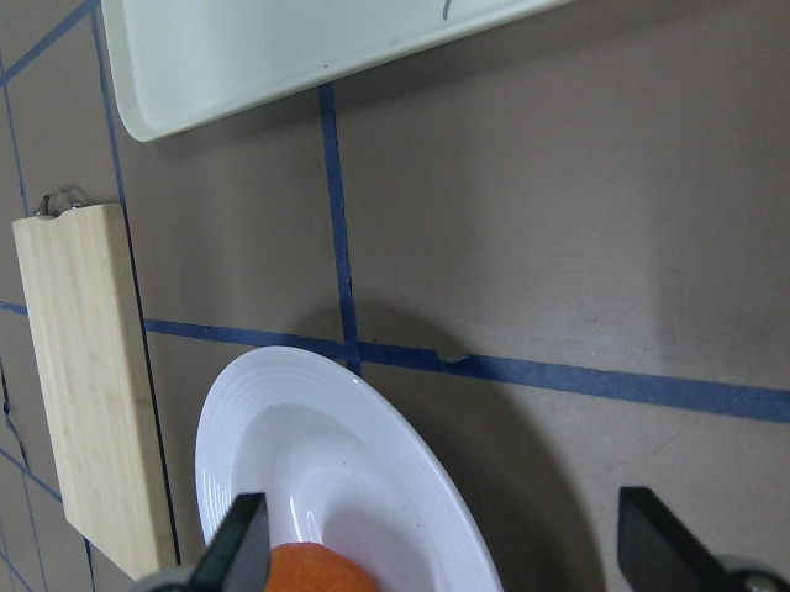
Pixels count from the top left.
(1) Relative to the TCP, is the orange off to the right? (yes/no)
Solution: No
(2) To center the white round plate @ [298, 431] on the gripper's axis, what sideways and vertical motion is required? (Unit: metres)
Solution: Left by 0.063 m, down by 0.025 m
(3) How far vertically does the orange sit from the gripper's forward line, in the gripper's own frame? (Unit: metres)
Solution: Down by 0.081 m
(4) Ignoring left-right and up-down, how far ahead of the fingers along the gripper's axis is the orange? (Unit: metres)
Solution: 0.101 m
